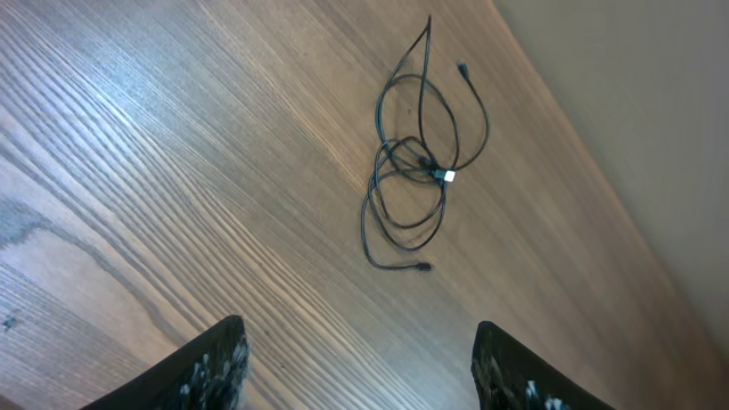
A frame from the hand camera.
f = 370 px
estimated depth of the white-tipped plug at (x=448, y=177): 48.4 centimeters.
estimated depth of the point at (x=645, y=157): 61.2 centimeters.
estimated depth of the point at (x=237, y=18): 39.1 centimeters.
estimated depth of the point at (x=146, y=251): 34.1 centimeters.
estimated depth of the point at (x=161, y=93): 35.4 centimeters.
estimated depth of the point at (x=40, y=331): 30.4 centimeters.
